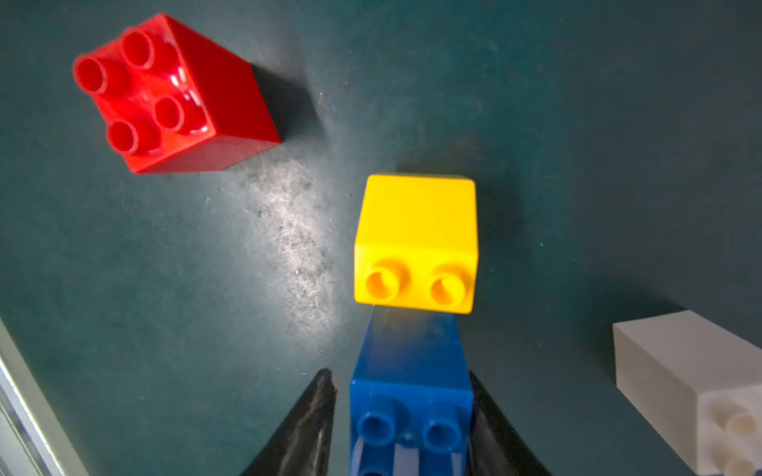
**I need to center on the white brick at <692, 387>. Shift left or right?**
Right.

